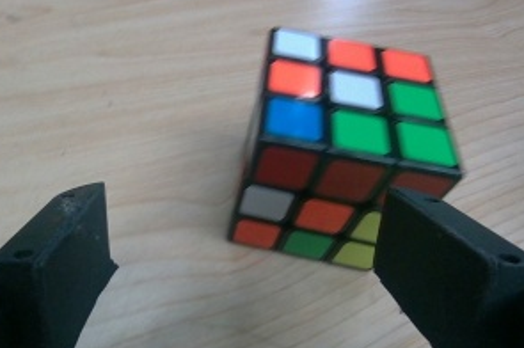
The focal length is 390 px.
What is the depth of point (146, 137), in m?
0.17
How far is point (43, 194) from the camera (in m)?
0.15
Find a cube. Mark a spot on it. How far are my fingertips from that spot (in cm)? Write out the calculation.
Where the fingertips would meet: pixel (240, 223), depth ≈ 11.4 cm
Cube: pixel (345, 153), depth ≈ 10.5 cm
Ahead = object depth - fingertip depth = 10.5 - 11.4 = -0.9 cm
Right of the fingertips ≈ 2.8 cm
Down from the fingertips ≈ -2.0 cm
Total distance = √(ahead² + right² + down²) = √((-0.9)² + 2.8² + (-2.0)²) = 3.6 cm
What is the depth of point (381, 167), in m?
0.11
